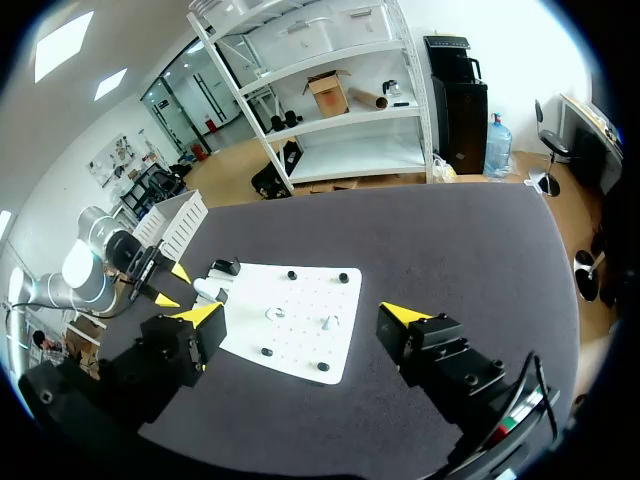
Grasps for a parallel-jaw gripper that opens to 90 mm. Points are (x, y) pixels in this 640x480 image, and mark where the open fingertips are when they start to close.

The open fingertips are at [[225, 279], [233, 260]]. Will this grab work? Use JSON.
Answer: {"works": true}

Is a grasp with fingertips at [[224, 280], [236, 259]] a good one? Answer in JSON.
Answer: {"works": true}

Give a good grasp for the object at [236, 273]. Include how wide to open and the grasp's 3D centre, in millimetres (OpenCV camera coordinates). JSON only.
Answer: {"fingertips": [[214, 271], [246, 269]], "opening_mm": 83, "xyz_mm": [-145, 69, 370]}

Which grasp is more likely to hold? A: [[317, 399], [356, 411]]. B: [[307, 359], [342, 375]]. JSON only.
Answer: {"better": "B", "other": "misses"}

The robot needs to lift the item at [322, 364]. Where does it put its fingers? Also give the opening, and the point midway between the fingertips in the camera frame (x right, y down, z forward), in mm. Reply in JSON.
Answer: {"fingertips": [[308, 360], [341, 373]], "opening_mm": 45, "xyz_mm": [20, 158, 214]}

